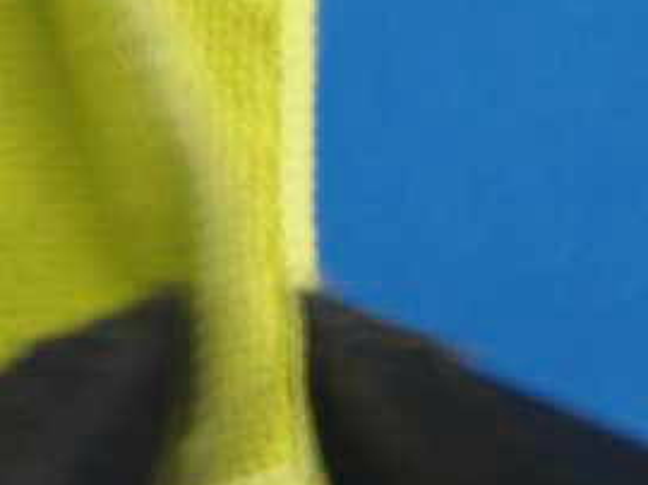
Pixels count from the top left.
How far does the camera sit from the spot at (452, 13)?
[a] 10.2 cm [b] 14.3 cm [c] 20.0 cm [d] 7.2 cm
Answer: [c] 20.0 cm
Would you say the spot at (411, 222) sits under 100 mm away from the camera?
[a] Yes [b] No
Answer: [b] No
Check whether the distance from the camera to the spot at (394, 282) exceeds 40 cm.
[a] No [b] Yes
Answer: [a] No
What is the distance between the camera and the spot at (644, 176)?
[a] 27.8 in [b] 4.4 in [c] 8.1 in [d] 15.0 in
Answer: [c] 8.1 in
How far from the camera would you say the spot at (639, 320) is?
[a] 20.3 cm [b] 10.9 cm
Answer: [a] 20.3 cm
